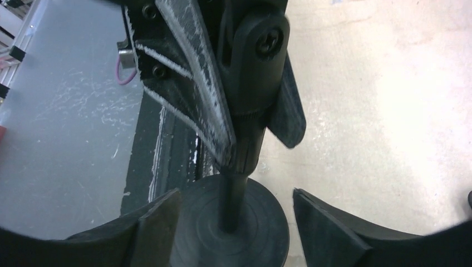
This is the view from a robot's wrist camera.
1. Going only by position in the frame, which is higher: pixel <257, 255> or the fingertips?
the fingertips
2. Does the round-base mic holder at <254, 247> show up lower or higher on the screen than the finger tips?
lower
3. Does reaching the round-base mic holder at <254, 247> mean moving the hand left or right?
right
